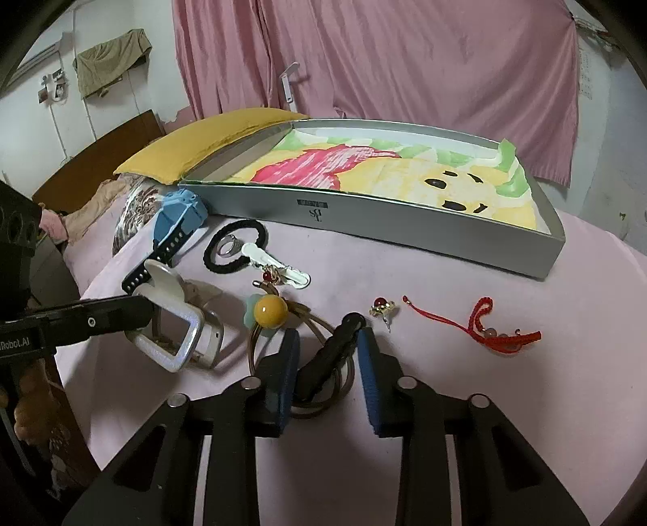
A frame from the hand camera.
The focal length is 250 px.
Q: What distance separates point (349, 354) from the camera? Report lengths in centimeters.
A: Approximately 12.1 cm.
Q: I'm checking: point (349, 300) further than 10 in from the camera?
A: No.
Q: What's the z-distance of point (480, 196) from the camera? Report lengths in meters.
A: Approximately 0.201 m.
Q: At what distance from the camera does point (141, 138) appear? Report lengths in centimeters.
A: Approximately 165.4 cm.
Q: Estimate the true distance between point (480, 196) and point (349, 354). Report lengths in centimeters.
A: Approximately 19.8 cm.
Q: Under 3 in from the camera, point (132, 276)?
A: No.
